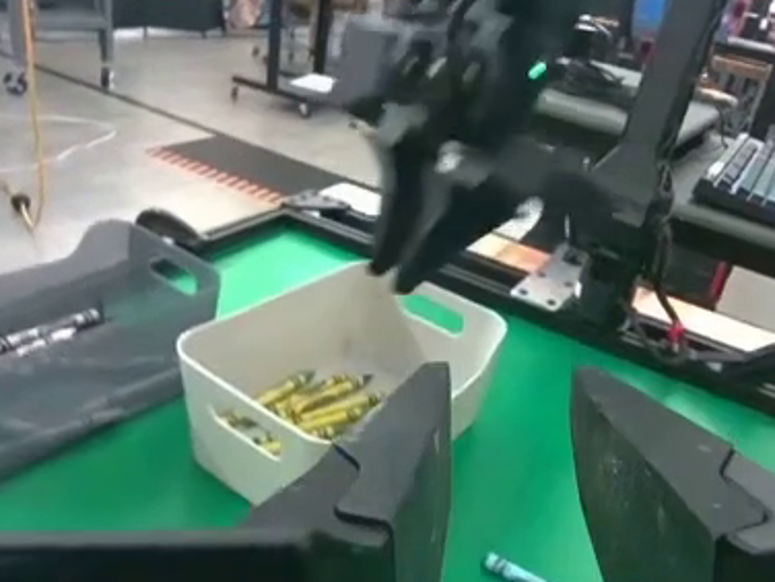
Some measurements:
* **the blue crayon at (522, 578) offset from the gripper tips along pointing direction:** 20cm
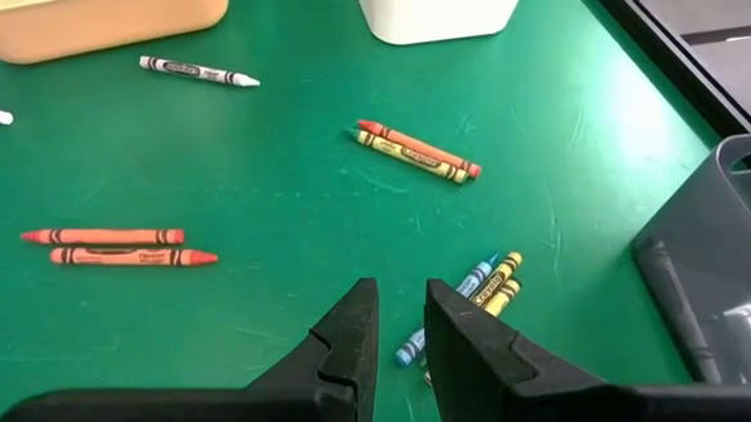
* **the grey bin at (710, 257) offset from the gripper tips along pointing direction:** 9cm
